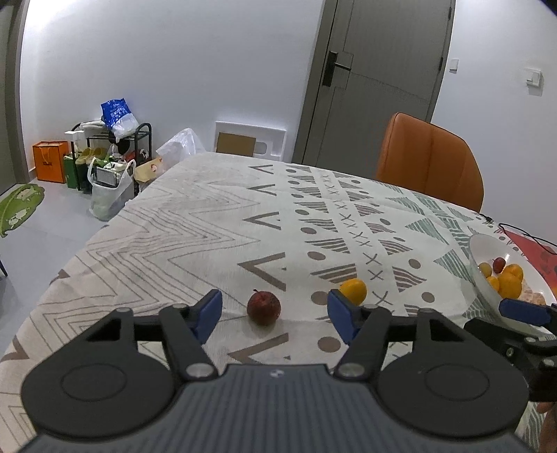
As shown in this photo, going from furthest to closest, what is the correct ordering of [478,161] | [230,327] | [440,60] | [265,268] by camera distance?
[440,60] > [478,161] > [265,268] > [230,327]

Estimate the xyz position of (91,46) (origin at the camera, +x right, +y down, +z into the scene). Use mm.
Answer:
(-1351, -1356, 1141)

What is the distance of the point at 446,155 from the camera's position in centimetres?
71.5

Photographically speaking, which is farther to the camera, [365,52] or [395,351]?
[365,52]

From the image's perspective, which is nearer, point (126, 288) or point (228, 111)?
point (126, 288)

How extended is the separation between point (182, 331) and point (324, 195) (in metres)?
0.338

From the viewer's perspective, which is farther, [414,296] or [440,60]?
[440,60]

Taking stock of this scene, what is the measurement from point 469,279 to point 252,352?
0.958 ft

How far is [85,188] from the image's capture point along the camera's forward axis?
59.86 inches

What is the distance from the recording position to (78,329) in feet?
0.452

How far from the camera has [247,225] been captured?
0.937ft

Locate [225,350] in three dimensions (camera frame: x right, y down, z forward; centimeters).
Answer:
(-3.4, 7.9, 16.1)

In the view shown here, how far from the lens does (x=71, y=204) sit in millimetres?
1430

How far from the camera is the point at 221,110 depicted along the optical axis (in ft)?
4.895

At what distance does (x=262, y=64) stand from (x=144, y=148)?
38.13 inches

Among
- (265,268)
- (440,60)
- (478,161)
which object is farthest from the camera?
(440,60)

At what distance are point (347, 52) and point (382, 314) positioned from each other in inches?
65.89

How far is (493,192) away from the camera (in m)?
0.911

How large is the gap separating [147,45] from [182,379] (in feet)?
6.251

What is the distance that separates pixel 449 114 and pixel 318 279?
5.418ft

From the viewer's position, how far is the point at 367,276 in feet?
0.798

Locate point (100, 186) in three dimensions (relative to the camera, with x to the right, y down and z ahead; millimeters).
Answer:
(-1063, -276, 1285)

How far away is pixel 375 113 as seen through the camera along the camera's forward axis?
146.8cm
